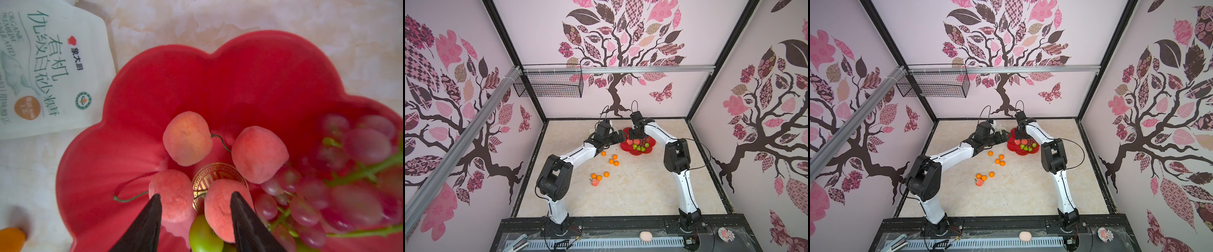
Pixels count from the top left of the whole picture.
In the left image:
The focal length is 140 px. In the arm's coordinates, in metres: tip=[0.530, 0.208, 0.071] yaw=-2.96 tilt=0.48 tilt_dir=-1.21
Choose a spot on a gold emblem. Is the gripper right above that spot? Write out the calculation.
Gold emblem: pixel (209, 174)
Spot straight below the gripper: (199, 174)
Gap right in the image ≈ 0.010 m
Gap up in the image ≈ 0.000 m
Image right, in the arm's axes = (cos(yaw), sin(yaw)) = (cos(-2.96), sin(-2.96)) = (-0.984, -0.181)
Image up, in the arm's axes = (-sin(yaw), cos(yaw)) = (0.181, -0.984)
Move = gap right × image right + gap up × image up = 0.010 × (-0.984, -0.181) + 0.000 × (0.181, -0.984) = (-0.010, -0.002) m
Target = tip + move = (0.530, 0.208) + (-0.010, -0.002) = (0.520, 0.206) m
Distance to move = √((-0.010)² + (-0.002)²) = 0.010 m
Lined up (within 0.02 m)? 0.010 < 0.02, so yes
